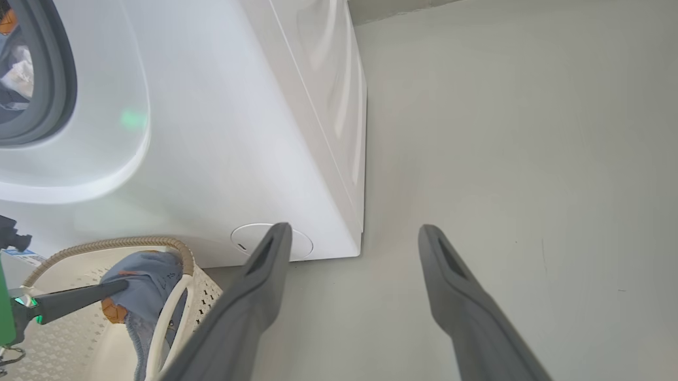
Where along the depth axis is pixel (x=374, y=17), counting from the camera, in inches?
Looks like 31.9 inches.
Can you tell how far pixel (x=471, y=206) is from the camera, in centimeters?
Pixel (x=471, y=206) sits about 43.6 centimeters away.
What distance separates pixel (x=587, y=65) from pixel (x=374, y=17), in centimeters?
Somewhere around 49.9 centimeters.
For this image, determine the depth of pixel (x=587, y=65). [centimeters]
Depth: 53.1 centimeters.
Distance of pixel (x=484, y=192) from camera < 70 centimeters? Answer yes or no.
yes
